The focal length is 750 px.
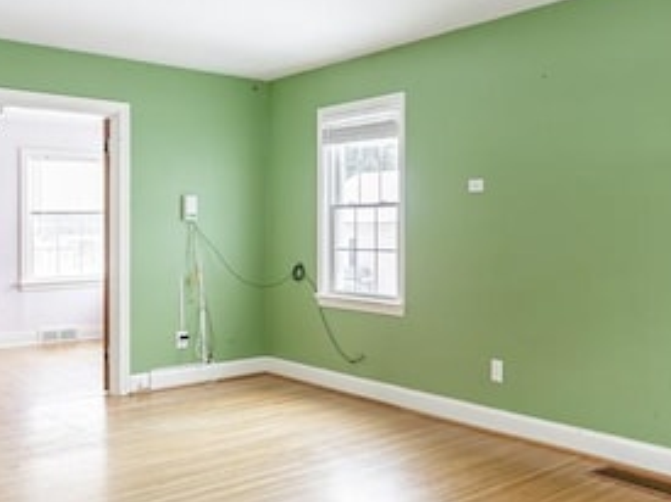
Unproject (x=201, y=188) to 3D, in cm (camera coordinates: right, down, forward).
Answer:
(-104, -51, 633)

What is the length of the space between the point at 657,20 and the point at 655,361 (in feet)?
5.74

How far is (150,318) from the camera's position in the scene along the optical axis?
612 cm

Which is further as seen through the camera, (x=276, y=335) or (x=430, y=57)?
(x=276, y=335)

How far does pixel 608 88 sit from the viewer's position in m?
3.84

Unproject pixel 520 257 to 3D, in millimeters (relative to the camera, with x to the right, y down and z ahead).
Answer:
(1132, 37, 4411)

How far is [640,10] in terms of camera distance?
3662mm

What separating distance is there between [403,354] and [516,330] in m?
1.07

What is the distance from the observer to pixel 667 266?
3.56 meters

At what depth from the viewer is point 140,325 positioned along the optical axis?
6078mm

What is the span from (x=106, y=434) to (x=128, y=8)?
2568 mm

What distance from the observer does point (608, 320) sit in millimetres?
3871

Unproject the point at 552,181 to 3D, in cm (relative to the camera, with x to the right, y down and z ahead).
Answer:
(127, -40, 418)

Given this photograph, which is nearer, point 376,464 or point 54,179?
point 376,464

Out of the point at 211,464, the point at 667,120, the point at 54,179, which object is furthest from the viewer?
the point at 54,179

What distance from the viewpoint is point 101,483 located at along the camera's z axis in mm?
3972

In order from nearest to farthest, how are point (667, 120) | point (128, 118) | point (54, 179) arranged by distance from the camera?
point (667, 120), point (128, 118), point (54, 179)

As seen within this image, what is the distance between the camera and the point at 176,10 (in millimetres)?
4617

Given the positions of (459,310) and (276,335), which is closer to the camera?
(459,310)

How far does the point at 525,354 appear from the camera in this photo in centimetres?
438

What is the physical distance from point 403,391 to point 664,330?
6.99 feet

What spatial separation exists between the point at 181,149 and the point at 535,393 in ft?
11.3

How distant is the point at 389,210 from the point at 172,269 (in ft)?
6.04
